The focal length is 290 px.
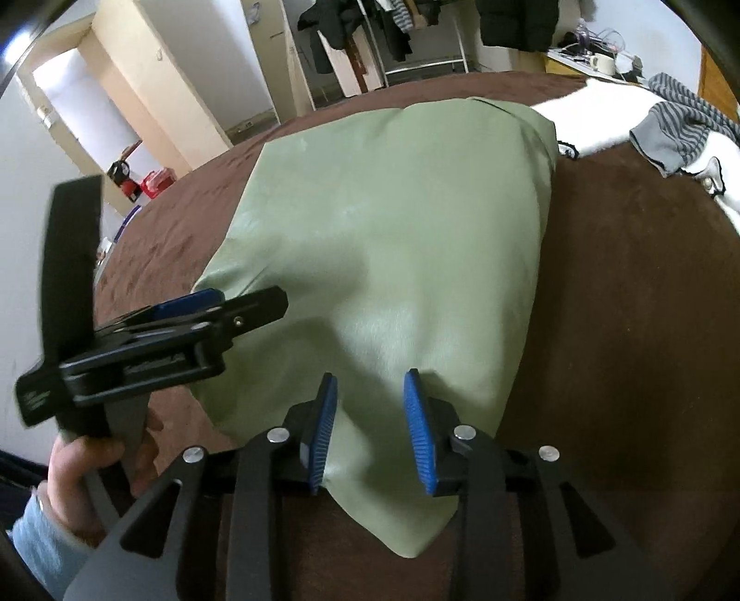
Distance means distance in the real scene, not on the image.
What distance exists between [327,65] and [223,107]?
97.0 cm

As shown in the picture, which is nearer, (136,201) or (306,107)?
(306,107)

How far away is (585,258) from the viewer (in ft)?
0.582

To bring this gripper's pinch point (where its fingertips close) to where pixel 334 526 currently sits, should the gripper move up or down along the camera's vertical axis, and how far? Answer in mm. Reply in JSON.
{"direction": "down", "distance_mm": 104}

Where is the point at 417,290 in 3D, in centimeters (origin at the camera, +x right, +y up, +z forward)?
(2.4, 0.9, 13.9)

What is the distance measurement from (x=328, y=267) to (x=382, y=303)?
4.3 cm

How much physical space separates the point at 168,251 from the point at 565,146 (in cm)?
59.4

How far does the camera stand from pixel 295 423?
0.086 metres

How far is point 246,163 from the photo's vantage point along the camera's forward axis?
1.403 ft

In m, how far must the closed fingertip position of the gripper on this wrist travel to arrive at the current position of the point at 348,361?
0.018

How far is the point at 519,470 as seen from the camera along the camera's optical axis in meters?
0.063

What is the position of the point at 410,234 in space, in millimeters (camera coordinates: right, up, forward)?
(23, 41, 154)

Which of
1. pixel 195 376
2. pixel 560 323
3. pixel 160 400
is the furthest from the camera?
pixel 160 400

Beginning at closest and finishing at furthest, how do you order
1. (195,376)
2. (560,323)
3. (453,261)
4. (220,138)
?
(195,376) < (453,261) < (560,323) < (220,138)

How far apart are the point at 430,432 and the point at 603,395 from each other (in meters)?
0.147

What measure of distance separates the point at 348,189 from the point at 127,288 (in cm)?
48.5

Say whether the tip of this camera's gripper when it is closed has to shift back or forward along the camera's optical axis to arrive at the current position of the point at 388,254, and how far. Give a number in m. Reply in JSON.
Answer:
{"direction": "forward", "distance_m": 0.025}

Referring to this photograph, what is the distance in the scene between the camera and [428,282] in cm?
13.8

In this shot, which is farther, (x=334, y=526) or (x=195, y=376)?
(x=334, y=526)

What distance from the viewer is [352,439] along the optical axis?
0.126 meters

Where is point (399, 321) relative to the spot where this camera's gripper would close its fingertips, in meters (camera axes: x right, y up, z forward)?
(0.014, 0.030, 0.007)

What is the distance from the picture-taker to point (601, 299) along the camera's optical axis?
0.160 m

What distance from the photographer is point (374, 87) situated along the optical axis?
54.79 inches

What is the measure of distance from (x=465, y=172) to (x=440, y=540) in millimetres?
228

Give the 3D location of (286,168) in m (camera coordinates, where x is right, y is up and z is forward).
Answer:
(-0.072, 0.124, 0.223)

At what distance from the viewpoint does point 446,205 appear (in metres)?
0.152

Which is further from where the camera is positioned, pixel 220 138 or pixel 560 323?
pixel 220 138
